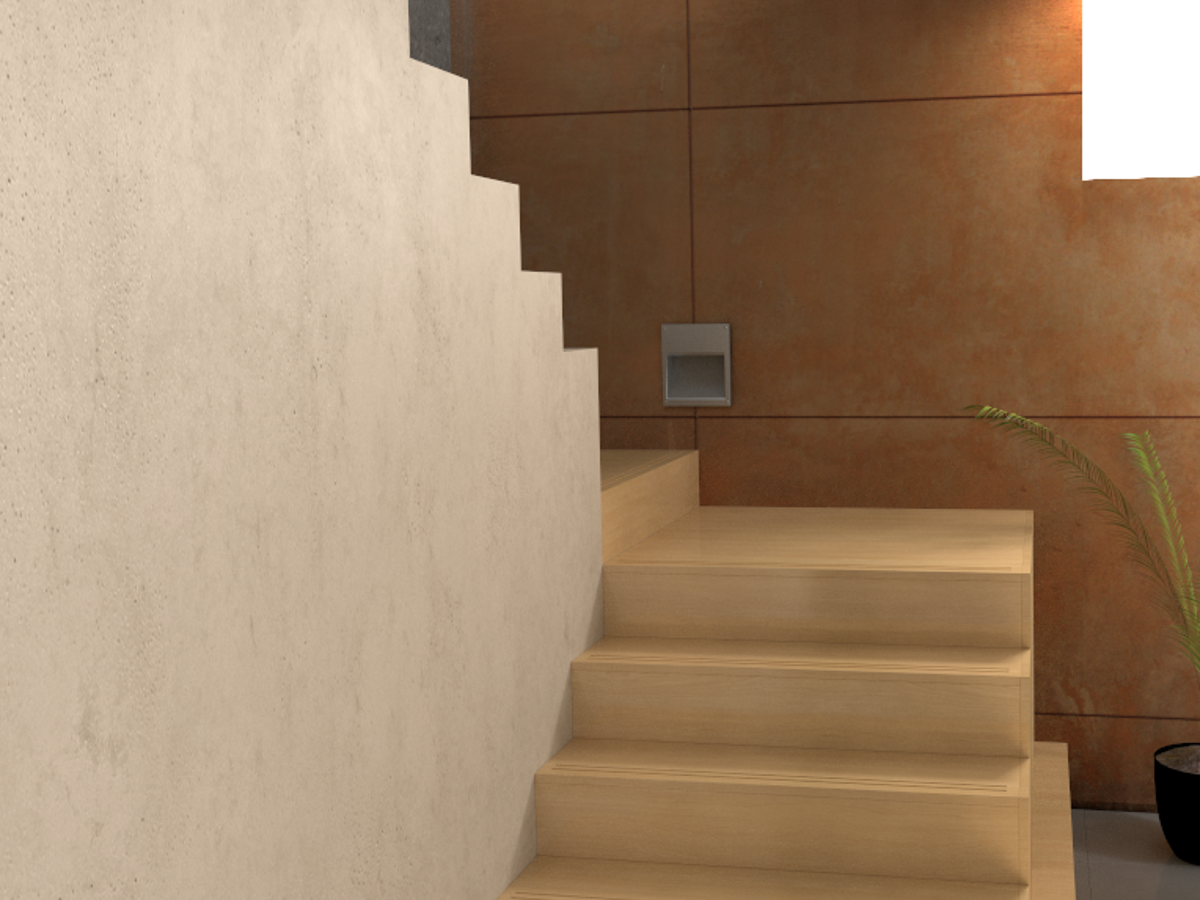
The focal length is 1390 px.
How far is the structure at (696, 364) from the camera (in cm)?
445.3
